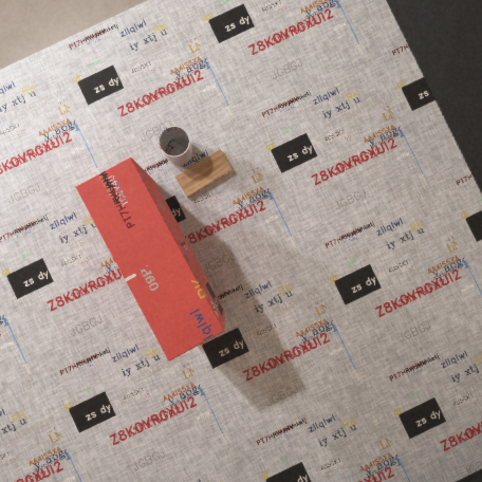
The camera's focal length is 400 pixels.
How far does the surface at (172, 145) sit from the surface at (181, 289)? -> about 20 centimeters
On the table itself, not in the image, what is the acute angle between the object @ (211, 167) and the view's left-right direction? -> about 31°
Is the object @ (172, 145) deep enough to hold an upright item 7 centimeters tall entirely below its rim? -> nope
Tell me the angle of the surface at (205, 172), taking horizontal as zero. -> about 0°
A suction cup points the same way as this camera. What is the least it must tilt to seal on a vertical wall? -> about 87°
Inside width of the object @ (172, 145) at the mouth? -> about 3 centimeters
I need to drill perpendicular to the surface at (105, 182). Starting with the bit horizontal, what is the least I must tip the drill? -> about 90°
